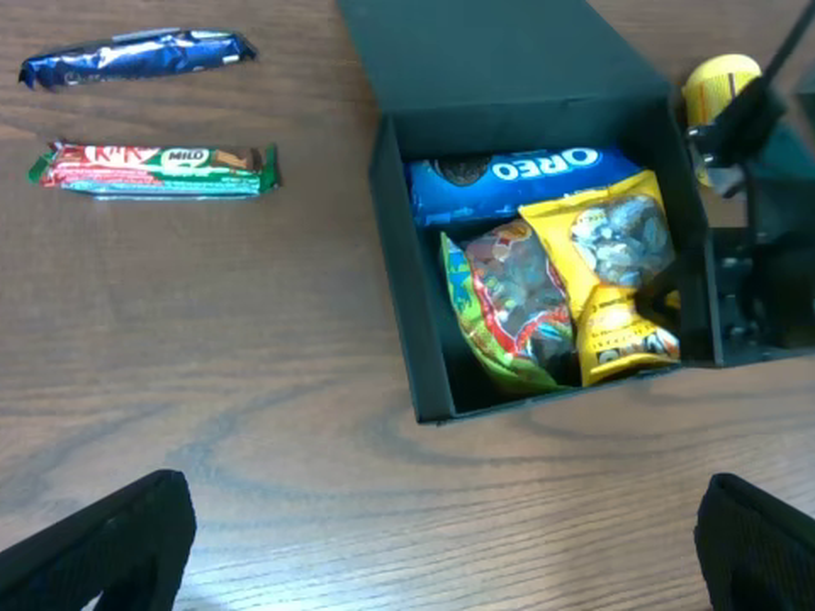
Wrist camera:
[request] If I push the yellow snack packet seen at 600,228 from its right side, will it move away from the centre or toward the centre of the photo?
[reply] toward the centre
[request] Panning which way, left or right, would bring the green packet seen at 109,172 through the centre of the view before it exits?
[reply] left
[request] In image coordinates where x increases rightward, what sign, positive or negative, does the horizontal displacement from the dark-blue glossy plastic snack packet seen at 151,53 to the blue Oreo packet seen at 464,187 have?
[reply] positive
[request] Which way should the camera pan to push the yellow snack packet seen at 600,228 further from the centre of the view, left or right?
[reply] left
[request] Scanning the photo from the right edge inward, does the blue Oreo packet seen at 464,187 show up earlier than the dark-blue glossy plastic snack packet seen at 151,53?
[reply] yes
[request] Scanning upward from the bottom edge of the image, which of the blue Oreo packet seen at 464,187 or the dark-blue glossy plastic snack packet seen at 151,53 do you hit first?
[reply] the blue Oreo packet
